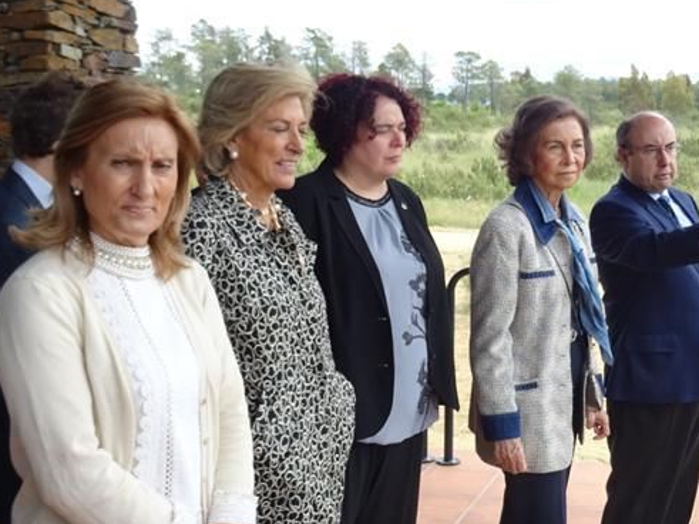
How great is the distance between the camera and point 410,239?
2.03 meters

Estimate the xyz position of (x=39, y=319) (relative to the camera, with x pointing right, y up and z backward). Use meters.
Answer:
(-0.40, -0.08, -1.26)

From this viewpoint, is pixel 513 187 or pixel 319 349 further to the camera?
pixel 513 187

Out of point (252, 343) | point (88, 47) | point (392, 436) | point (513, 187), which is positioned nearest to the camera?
point (252, 343)

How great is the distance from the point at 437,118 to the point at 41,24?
9449 mm

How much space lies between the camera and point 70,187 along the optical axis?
1396 millimetres

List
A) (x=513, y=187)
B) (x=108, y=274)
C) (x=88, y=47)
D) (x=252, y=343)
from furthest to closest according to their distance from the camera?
(x=88, y=47)
(x=513, y=187)
(x=252, y=343)
(x=108, y=274)

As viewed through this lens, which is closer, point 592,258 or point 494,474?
point 592,258

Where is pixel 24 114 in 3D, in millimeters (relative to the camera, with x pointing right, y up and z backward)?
(-629, 289, -1878)

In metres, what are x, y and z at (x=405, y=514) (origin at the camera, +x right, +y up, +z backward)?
(0.13, -0.58, -2.13)

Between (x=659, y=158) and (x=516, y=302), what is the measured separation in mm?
675

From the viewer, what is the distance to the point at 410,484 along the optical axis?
210cm

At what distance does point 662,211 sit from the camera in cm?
246

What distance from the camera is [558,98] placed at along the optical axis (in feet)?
7.20

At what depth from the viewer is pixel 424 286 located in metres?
2.02

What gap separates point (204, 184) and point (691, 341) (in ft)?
4.74

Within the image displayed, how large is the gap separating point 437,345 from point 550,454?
36cm

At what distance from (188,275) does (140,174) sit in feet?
0.58

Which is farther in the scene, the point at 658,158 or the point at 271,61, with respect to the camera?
the point at 658,158

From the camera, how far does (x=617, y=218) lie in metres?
2.40

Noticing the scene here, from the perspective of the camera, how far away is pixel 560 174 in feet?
6.95

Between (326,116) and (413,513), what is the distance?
0.95m

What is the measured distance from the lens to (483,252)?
6.86ft
